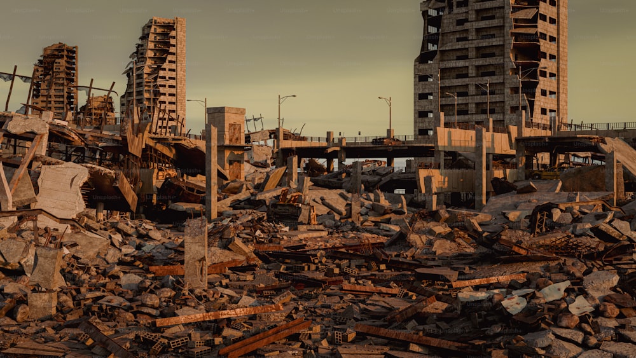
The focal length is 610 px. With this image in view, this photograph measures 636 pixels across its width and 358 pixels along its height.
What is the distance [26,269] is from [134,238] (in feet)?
25.7

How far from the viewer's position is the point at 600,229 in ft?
64.0

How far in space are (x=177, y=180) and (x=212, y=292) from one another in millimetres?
20777

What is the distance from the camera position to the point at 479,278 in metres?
16.7

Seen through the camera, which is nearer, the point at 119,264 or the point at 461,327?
the point at 461,327

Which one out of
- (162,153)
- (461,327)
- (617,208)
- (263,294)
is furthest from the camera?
(162,153)

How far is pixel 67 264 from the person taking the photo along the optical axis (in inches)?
687

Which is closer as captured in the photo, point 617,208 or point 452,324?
point 452,324

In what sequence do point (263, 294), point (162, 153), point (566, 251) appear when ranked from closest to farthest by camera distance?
point (263, 294)
point (566, 251)
point (162, 153)

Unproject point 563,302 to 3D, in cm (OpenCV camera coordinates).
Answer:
(450, 227, 1111)

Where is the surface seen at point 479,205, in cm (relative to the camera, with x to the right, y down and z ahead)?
(951, 153, 3569)

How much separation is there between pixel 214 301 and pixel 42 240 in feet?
24.5

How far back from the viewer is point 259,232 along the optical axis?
979 inches

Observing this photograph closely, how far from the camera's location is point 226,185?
35656 millimetres

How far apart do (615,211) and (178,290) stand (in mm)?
17813

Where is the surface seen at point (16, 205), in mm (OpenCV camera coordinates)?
(-10398, 922, 20969)

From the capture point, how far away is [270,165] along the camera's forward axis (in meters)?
59.6

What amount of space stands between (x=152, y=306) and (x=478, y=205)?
2579 centimetres

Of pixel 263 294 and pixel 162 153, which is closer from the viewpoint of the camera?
pixel 263 294

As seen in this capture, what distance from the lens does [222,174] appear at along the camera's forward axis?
37.7 m

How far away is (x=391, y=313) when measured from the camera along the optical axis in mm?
12820

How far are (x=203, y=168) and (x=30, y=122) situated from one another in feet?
65.0

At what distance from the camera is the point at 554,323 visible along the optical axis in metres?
10.7
